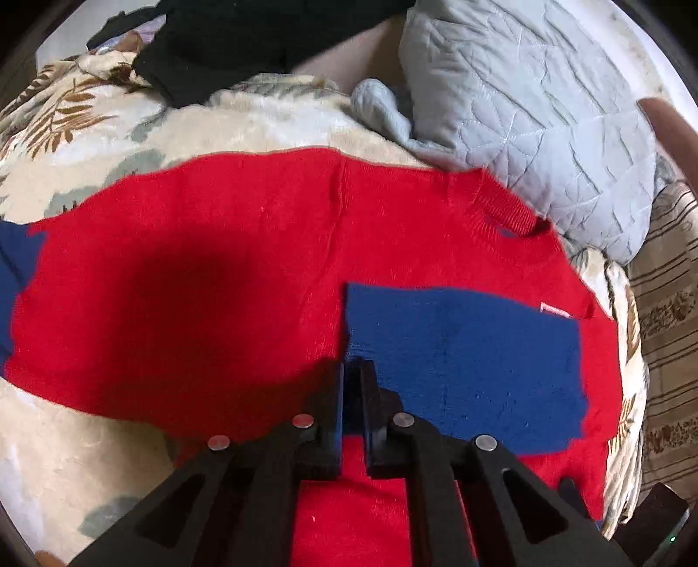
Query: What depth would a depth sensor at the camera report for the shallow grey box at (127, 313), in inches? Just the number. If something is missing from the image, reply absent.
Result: absent
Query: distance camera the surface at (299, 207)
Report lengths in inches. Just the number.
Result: 5.7
